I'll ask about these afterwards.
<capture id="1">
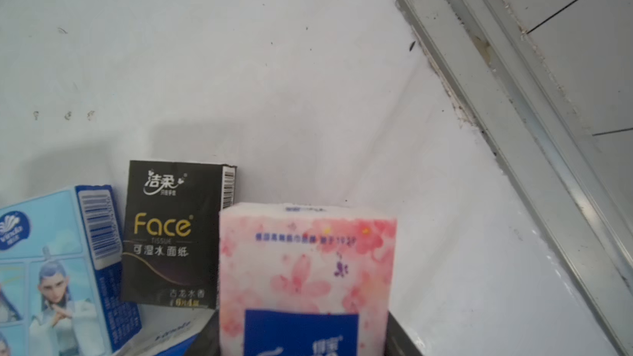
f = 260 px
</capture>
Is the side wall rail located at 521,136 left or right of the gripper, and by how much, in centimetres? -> Seen from the wrist camera, the side wall rail located at 521,136 is offset from the fingertips by 12.0 cm right.
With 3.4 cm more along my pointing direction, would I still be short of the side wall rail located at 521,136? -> Yes
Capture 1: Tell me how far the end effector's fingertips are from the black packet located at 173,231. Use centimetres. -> Distance from the fingertips to the black packet located at 173,231: 6.8 cm.
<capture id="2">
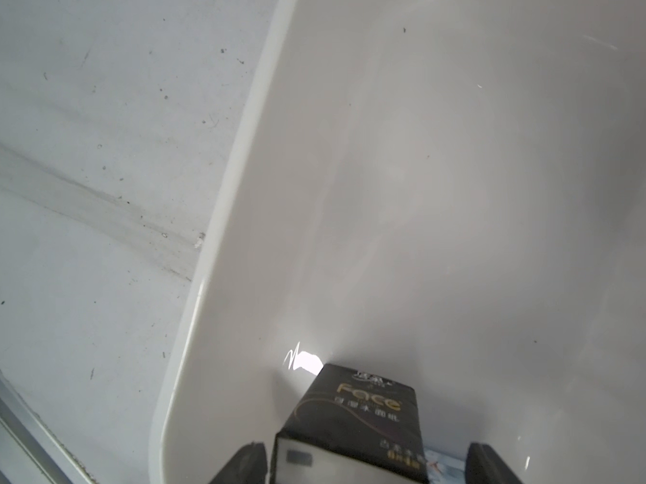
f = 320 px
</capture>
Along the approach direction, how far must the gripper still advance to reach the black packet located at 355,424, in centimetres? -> In the pointing direction, the distance still to close between the jaws and the black packet located at 355,424 is 1.4 cm.
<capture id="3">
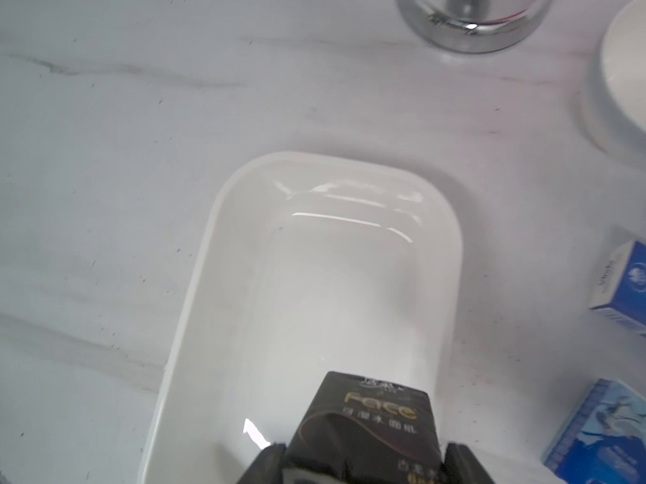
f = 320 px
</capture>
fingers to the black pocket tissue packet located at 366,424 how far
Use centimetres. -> The black pocket tissue packet located at 366,424 sits 1.0 cm from the gripper's fingertips.
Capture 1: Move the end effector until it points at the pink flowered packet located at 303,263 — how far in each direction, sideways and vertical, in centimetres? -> Centering the claw on the pink flowered packet located at 303,263 means moving it 0.1 cm left and 3.8 cm up.
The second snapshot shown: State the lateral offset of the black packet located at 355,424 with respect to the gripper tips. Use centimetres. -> The lateral offset of the black packet located at 355,424 from the gripper fingertips is 0.4 cm left.
